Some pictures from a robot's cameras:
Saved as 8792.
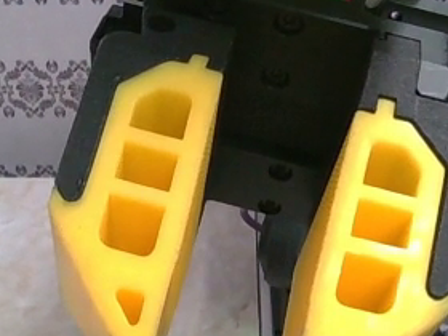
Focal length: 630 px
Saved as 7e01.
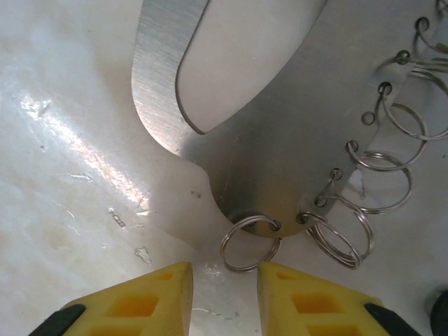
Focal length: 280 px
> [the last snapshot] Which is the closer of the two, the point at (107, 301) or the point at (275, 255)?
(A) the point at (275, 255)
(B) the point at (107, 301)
B
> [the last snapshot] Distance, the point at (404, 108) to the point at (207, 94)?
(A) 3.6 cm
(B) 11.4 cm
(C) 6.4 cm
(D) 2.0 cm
C
